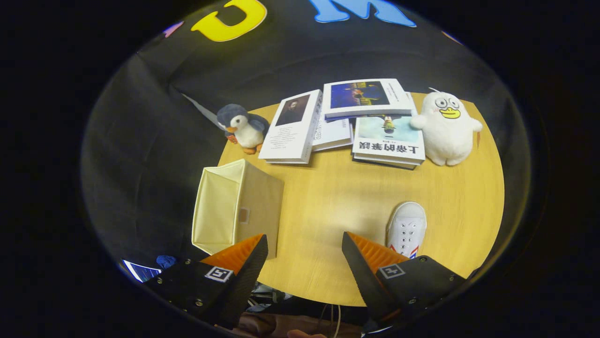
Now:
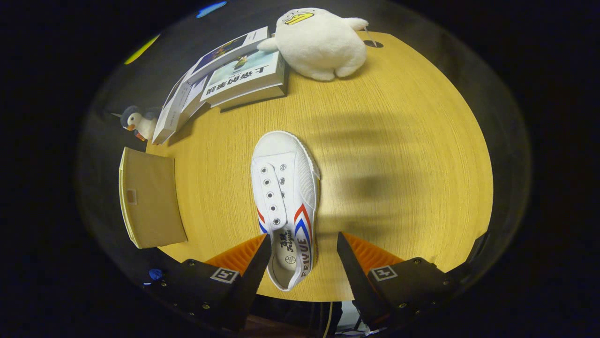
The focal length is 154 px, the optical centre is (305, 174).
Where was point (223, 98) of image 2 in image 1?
[371, 157]
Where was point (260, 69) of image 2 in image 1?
[413, 149]
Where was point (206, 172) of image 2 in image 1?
[331, 209]
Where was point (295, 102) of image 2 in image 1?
[418, 177]
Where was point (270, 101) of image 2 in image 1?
[400, 170]
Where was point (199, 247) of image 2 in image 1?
[289, 266]
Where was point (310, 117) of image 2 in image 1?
[426, 193]
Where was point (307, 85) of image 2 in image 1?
[427, 164]
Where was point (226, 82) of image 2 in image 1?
[381, 146]
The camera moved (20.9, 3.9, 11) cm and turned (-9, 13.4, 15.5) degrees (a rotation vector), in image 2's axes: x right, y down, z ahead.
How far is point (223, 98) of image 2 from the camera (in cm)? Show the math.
Match in image 1: (371, 157)
Lens distortion: too large to triangulate
Depth by eye ≈ 23.1 cm
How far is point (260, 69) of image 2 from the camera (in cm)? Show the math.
Match in image 1: (413, 149)
Lens distortion: too large to triangulate
Depth by eye ≈ 18.8 cm
